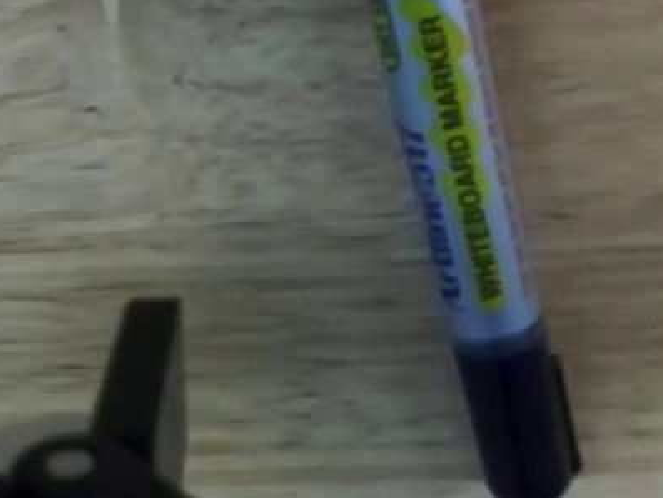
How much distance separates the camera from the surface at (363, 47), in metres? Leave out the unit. 0.221
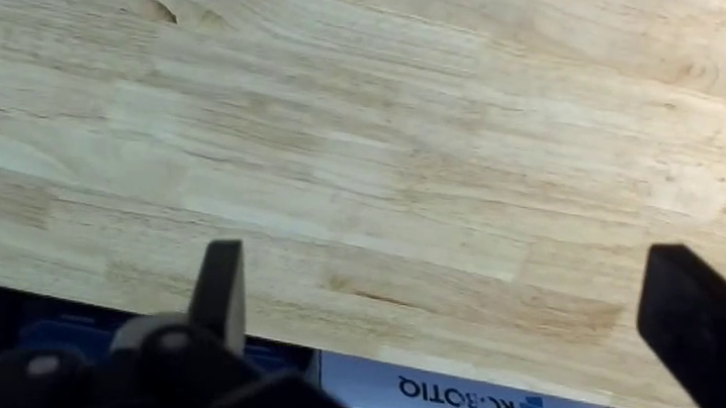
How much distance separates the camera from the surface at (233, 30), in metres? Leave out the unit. 0.520
